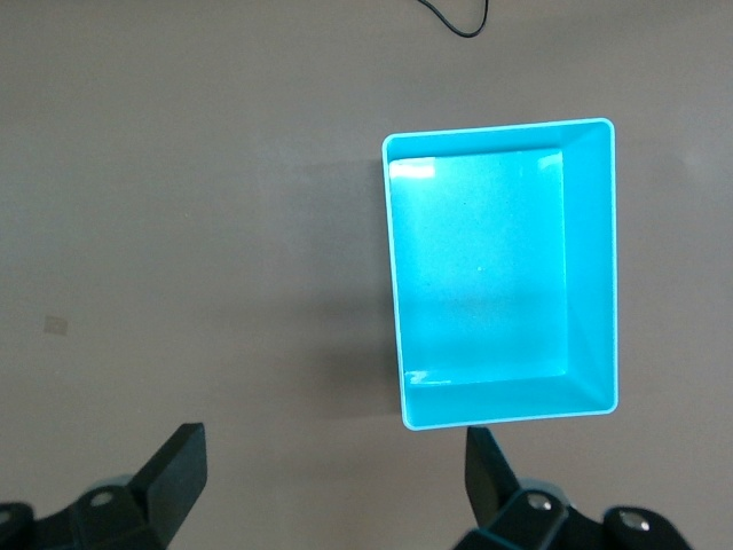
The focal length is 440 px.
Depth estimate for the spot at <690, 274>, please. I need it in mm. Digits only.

572

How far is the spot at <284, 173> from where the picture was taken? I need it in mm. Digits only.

558

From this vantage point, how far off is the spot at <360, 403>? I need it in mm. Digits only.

587

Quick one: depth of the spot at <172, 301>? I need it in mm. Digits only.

573

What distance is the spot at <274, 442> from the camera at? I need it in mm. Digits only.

592

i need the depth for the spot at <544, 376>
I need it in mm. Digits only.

583

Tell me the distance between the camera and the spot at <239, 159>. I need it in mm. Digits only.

556

